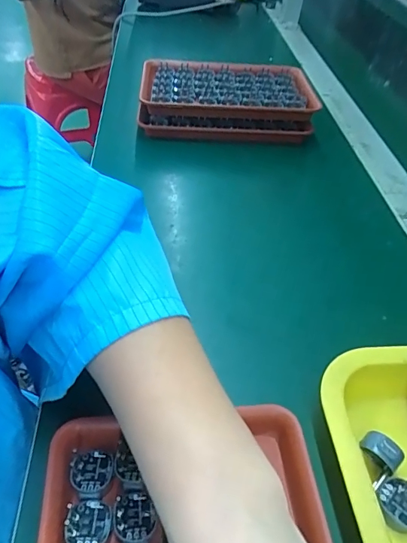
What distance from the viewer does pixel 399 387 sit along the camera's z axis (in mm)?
317

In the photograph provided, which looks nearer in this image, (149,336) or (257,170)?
(149,336)

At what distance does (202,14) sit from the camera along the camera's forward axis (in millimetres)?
1087

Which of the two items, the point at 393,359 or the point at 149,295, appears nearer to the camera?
the point at 149,295

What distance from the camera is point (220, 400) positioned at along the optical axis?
7.87 inches

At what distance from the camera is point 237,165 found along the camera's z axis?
0.63 metres

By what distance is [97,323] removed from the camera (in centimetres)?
20.7

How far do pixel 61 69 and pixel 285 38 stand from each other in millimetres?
737

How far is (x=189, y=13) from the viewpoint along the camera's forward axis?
105.4 centimetres

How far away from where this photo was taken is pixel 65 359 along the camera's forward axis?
0.23 metres

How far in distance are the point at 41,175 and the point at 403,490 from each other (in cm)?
27.5

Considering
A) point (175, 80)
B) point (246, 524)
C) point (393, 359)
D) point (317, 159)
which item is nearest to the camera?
point (246, 524)

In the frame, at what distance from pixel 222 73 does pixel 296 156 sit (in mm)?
181

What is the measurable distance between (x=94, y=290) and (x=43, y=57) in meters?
1.48

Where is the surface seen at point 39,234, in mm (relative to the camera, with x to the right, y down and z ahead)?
(-75, -17, 199)

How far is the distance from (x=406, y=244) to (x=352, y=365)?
22.5cm

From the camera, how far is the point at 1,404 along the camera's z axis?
0.25 m

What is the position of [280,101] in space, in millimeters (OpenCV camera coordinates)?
(110, -242, 629)

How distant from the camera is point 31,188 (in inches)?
8.23

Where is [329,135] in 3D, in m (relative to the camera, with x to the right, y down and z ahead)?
(0.175, -0.188, 0.611)

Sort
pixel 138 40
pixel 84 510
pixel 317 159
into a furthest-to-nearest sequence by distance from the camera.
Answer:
1. pixel 138 40
2. pixel 317 159
3. pixel 84 510

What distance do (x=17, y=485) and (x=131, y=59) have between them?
101.6 centimetres
